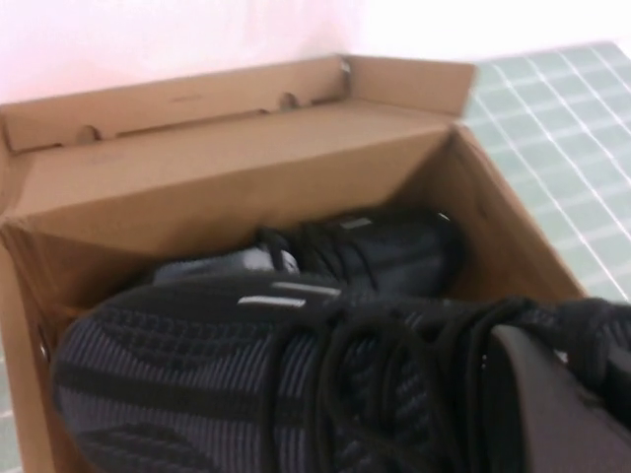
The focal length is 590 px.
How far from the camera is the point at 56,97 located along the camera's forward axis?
51.9 cm

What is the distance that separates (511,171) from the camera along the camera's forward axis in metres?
0.58

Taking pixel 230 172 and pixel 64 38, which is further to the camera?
pixel 64 38

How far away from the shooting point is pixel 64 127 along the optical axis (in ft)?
1.73

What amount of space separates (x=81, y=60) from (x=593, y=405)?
513mm

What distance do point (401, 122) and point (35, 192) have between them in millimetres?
263

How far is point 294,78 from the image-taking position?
565 millimetres

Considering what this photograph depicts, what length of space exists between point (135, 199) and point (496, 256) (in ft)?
0.81

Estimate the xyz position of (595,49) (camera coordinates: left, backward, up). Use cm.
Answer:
(-33.9, -71.9, 23.4)

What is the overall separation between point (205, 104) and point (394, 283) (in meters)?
0.26

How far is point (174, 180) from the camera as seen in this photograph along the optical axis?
15.09 inches

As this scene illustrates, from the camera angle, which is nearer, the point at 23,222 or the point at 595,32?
the point at 23,222

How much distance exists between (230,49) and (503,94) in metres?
0.30

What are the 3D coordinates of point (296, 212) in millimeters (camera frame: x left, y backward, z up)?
(11, -437, 24)

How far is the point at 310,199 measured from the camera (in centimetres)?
43.3

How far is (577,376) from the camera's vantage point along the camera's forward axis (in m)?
0.09

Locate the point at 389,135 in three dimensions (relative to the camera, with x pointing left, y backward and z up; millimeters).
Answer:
(-57, -432, 79)

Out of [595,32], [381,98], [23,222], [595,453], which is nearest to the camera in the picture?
[595,453]

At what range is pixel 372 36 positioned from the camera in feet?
1.96

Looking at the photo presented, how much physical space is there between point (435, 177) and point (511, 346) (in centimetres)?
37.2

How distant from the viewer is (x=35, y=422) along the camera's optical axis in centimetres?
29.3

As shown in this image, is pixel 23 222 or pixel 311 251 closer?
pixel 23 222

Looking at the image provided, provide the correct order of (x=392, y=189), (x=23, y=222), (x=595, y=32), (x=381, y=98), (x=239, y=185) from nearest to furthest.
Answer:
(x=23, y=222) → (x=239, y=185) → (x=392, y=189) → (x=381, y=98) → (x=595, y=32)
